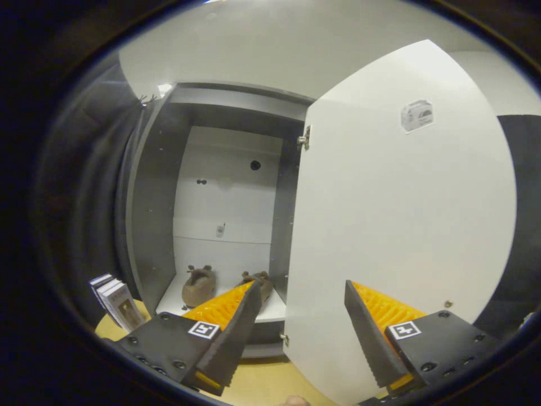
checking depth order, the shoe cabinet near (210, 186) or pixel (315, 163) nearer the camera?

Pixel (315, 163)

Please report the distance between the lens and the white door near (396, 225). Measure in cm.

Approximately 14.7cm

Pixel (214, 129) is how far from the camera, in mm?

Approximately 618mm

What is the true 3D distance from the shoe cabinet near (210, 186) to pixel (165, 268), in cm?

Approximately 34.3cm

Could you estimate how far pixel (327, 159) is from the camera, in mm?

Approximately 292mm

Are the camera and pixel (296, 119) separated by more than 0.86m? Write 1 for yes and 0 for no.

0

